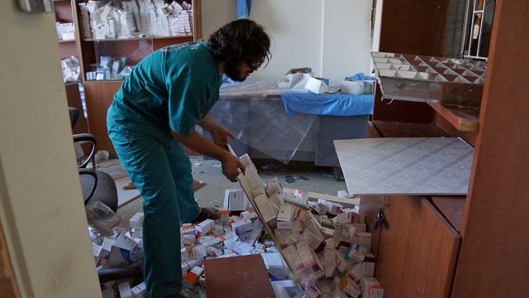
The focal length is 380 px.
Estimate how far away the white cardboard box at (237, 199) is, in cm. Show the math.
Edges: (223, 200), (247, 200)
Real size ≈ 16.3 cm
Size in the image = 247 - 223 = 24 px
Distance from the camera = focal length × real size / size in the image = 380 × 16.3 / 24 = 258.1 cm
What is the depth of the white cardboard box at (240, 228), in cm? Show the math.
Edges: (231, 227), (252, 227)
Real size ≈ 12.9 cm
Size in the image = 252 - 231 = 21 px
Distance from the camera = focal length × real size / size in the image = 380 × 12.9 / 21 = 233.4 cm
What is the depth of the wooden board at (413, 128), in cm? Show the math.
Edges: (370, 130), (447, 134)
Real size ≈ 38.2 cm
Size in the image = √((447 - 370)² + (134 - 130)²) = 77 px
Distance from the camera = focal length × real size / size in the image = 380 × 38.2 / 77 = 188.5 cm
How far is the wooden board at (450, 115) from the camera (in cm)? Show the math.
Edges: (429, 105), (478, 112)
Real size ≈ 13.3 cm
Size in the image = √((478 - 429)² + (112 - 105)²) = 49 px
Distance from the camera = focal length × real size / size in the image = 380 × 13.3 / 49 = 103.1 cm
